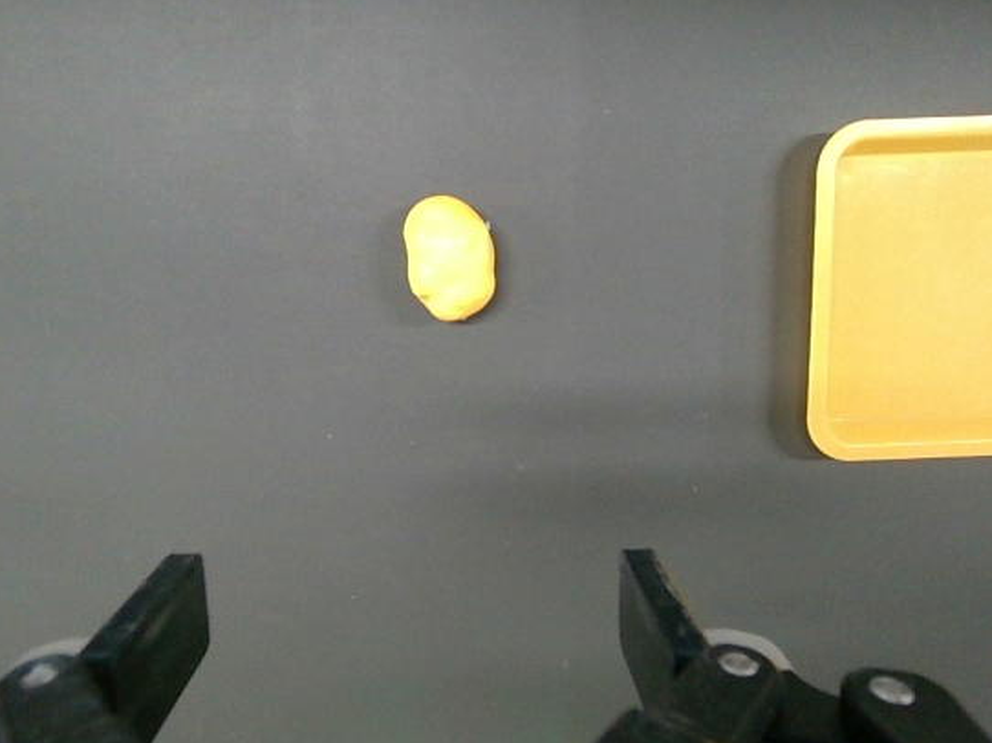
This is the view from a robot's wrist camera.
Input: In the frame, is the lumpy yellow-orange potato to the right or to the left of the tray at <923, 359>?
(A) right
(B) left
Output: B
Input: Down or up: in the picture, where is the tray at <923, 359> compared with the lumpy yellow-orange potato?
(A) up
(B) down
Output: B
Input: Assess: is the lumpy yellow-orange potato narrow enough for a finger spread of 4.3 cm?
(A) Yes
(B) No
Output: B
